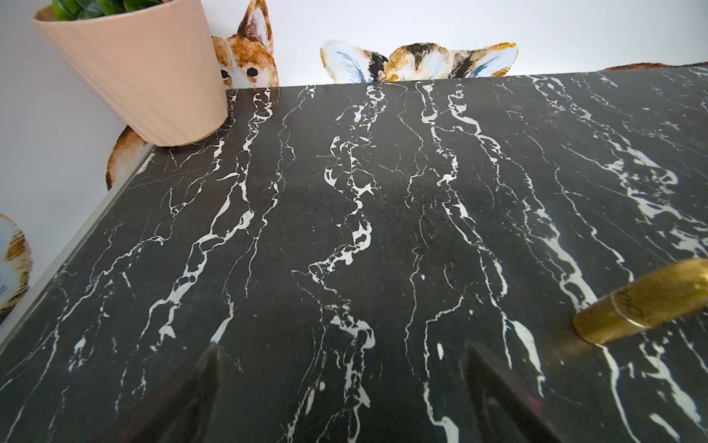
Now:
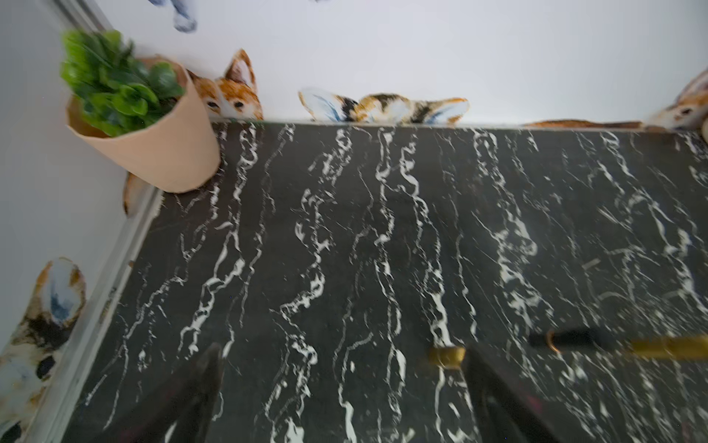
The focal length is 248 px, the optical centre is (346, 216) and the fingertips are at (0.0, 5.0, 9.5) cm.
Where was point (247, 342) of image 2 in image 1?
[256, 317]
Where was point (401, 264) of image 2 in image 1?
[482, 205]
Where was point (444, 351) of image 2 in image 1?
[598, 318]
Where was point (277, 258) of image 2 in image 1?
[301, 207]
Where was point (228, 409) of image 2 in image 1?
[217, 438]
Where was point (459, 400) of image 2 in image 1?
[666, 407]
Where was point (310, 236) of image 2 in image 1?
[345, 181]
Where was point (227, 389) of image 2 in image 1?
[218, 399]
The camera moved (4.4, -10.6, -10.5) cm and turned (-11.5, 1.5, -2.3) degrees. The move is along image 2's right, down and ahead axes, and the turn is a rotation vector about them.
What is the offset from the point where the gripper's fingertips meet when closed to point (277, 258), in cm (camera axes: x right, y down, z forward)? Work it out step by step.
Match in image 1: (301, 207)
Lens distortion: small
Without the rotation = (301, 207) rotated by (11.5, -1.5, 2.3) degrees = (294, 154)
Shift in y = 154 − 258 = -104 px
Pixels from centre = 154 − 216 = -62 px
Depth = (focal length × move down − pixels from centre × move ahead) / shift = (248 × (-10.6) − (-62) × (-10.5)) / (-104) = (-2628.8 − 651) / (-104) = -3279.8 / (-104) = 31.5 cm
Right of the camera ≈ -8.7 cm
Down from the camera ≈ 5.0 cm
Offset = (right, down, depth) − fingertips = (-8.7, 5.0, 31.5) − (0.0, 5.0, 9.5) = (-8.7, 0.0, 22.0) cm
Between the fingers? no
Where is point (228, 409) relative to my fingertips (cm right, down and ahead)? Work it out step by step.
Match in image 1: (217, 438)
Lens distortion: small, but non-square pixels can throw off triangulation
Depth ≈ 25.4 cm
Right of the camera ≈ -12.1 cm
Down from the camera ≈ 18.6 cm
Offset = (right, down, depth) − fingertips = (-12.1, 18.6, 25.4) − (0.0, 5.0, 9.5) = (-12.1, 13.6, 15.9) cm
Between the fingers? no
